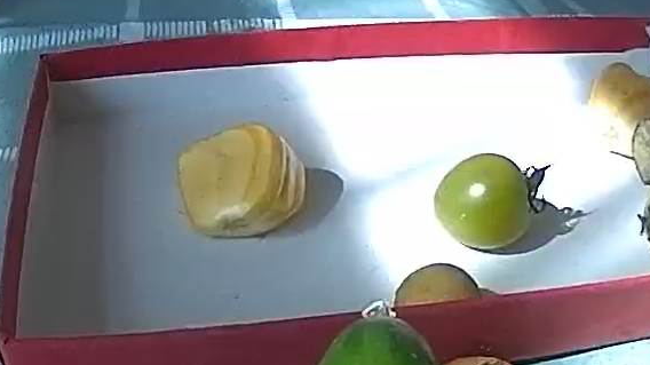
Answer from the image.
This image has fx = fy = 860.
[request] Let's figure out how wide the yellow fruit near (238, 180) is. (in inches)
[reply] 1.8 inches
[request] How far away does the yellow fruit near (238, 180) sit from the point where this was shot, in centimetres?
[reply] 29.5 centimetres
